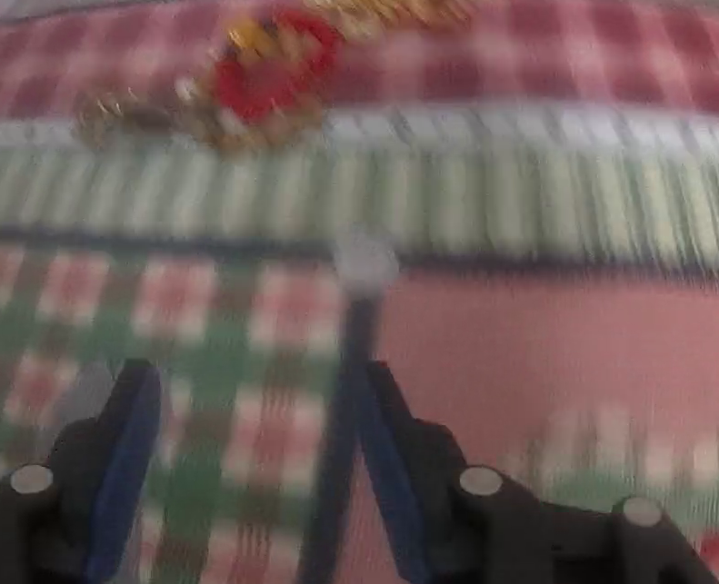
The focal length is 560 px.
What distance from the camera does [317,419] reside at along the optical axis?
18.4 cm

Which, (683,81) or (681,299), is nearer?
(681,299)

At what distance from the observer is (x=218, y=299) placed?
20.4 centimetres

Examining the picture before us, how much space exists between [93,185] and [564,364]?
0.212m

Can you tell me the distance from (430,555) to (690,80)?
0.253 m

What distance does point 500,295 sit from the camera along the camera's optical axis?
19.5 centimetres

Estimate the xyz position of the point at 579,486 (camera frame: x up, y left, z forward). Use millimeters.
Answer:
(-65, -74, 168)

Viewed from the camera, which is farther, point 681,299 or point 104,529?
point 681,299

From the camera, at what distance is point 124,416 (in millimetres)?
93

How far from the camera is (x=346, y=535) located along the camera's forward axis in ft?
0.556

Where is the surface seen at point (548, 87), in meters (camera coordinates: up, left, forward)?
(0.087, -0.087, 0.228)

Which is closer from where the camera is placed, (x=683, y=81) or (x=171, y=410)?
(x=171, y=410)

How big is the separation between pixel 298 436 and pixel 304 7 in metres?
0.212

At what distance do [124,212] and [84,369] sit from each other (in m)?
0.071

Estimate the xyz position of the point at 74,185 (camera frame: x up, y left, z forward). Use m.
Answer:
(0.048, 0.133, 0.234)

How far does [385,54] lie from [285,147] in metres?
0.069

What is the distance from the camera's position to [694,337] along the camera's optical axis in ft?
0.594

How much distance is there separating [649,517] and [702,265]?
0.151 metres

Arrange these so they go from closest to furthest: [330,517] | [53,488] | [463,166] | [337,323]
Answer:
[53,488] < [330,517] < [337,323] < [463,166]

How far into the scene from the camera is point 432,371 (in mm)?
187

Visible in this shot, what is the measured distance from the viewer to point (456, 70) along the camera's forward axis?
23.7 centimetres

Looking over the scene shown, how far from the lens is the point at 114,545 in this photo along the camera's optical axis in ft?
0.243

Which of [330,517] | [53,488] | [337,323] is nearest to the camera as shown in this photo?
[53,488]
